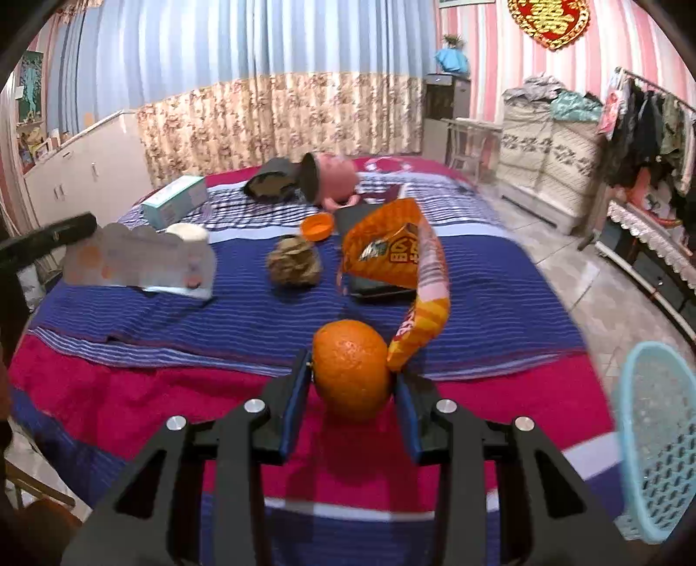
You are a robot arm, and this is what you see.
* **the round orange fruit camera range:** 4 in
